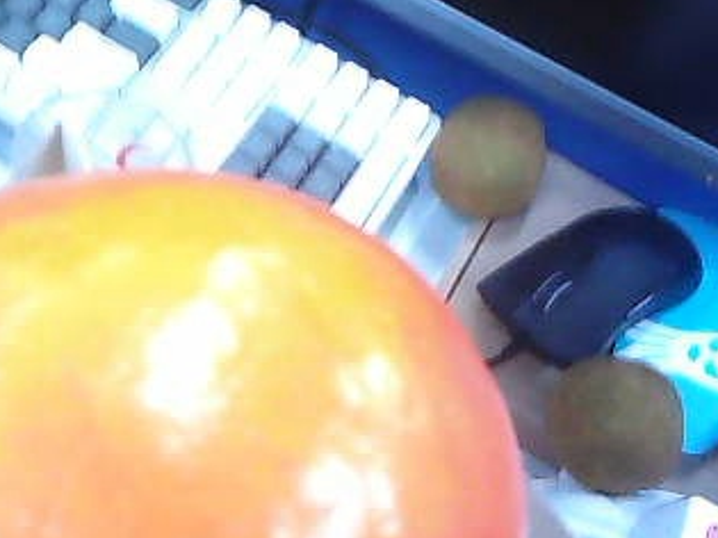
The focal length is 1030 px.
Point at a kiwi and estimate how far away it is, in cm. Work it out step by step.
Pixel: (486, 153)
Opposite edges: (469, 217), (507, 100)
Span in the image = √((507 - 469)² + (217 - 100)²) = 123 px
Actual span ≈ 6.6 cm
Distance = focal length · actual span / span in the image = 1030 · 6.6 / 123 = 55.3 cm
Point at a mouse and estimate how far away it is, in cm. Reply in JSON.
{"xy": [593, 281], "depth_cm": 49.9}
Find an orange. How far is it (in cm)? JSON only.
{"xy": [119, 468], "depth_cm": 7.9}
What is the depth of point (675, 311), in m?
0.52
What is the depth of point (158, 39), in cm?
56.2
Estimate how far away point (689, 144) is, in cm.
40.7
